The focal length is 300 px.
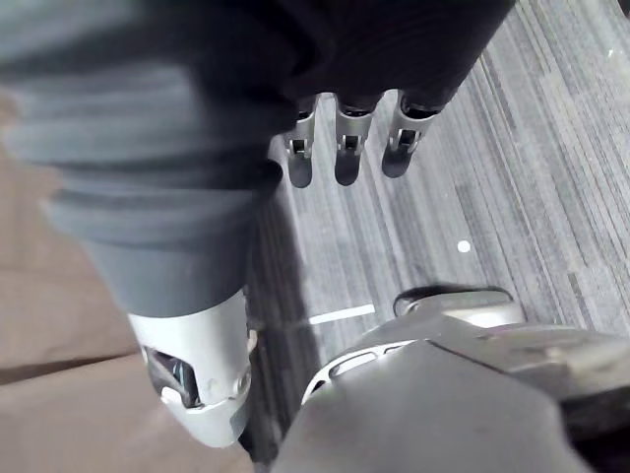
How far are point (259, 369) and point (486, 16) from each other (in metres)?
0.657

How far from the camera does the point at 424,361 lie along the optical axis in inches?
3.42

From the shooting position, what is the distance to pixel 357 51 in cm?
6.0

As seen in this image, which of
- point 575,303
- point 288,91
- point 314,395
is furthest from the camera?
point 575,303

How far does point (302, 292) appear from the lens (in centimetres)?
63.2

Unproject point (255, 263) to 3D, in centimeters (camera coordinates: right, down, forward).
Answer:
(-11.5, 3.5, 67.0)

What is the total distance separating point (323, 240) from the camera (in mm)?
639

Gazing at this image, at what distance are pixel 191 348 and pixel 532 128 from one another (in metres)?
0.734

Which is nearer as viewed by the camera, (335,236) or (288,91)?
(288,91)

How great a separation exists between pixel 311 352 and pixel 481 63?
2.285 feet

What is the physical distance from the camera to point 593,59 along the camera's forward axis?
0.566 metres

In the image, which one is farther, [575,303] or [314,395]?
[575,303]

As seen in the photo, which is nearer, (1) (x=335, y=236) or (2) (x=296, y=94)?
(2) (x=296, y=94)

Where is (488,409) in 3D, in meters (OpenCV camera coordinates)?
(0.039, 0.035, 0.065)

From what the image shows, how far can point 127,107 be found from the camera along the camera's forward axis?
1.74 inches

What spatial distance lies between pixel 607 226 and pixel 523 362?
0.648 metres

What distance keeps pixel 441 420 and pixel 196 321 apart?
0.191 feet

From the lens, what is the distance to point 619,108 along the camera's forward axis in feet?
1.790

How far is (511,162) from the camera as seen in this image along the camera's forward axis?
22.70 inches

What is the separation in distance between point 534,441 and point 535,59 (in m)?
0.802

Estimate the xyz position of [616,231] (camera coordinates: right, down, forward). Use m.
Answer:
(0.545, -0.029, 0.516)

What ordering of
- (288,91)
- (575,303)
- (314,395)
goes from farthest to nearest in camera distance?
(575,303), (314,395), (288,91)

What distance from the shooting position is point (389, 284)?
0.592 meters
